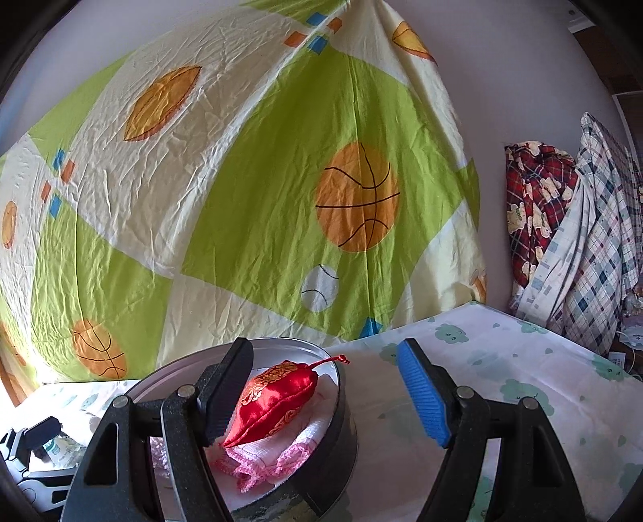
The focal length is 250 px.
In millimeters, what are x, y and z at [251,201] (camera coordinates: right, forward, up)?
(-107, 340, 110)

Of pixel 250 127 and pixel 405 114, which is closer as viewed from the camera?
pixel 250 127

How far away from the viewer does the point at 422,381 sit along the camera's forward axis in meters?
0.08

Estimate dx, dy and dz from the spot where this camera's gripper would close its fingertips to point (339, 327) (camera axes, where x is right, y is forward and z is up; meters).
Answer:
(0.024, 0.265, -0.046)

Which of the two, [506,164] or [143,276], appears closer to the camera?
[143,276]

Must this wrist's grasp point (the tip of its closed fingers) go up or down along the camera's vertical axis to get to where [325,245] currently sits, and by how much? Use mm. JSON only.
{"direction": "up", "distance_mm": 82}

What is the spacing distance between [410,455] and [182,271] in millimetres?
372

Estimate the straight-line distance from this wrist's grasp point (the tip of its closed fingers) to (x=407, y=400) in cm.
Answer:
16.5

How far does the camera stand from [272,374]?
6.60 inches

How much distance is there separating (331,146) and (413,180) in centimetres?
14.0

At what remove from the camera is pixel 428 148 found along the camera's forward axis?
33.1 centimetres

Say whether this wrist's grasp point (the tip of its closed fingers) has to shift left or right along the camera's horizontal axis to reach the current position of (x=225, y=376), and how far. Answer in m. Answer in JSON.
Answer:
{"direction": "left", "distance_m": 0.039}

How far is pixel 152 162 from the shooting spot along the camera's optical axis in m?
0.28

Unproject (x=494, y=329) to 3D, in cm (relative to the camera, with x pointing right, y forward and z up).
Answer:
(25.2, 29.8, -7.9)

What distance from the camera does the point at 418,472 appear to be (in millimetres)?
139

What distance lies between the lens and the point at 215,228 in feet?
1.09

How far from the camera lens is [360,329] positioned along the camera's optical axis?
40.1 cm

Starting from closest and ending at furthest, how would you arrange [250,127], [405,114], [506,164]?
1. [250,127]
2. [405,114]
3. [506,164]

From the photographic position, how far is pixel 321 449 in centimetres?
12.6

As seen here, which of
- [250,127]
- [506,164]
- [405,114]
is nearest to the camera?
[250,127]

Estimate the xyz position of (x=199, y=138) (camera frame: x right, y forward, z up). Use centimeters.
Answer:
(-18.4, 29.1, 20.5)

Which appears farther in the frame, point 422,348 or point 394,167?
point 394,167

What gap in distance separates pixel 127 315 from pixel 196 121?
0.33 m

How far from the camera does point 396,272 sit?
386mm

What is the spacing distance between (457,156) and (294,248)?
31.3 cm

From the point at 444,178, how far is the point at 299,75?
284 mm

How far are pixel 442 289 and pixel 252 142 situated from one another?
390mm
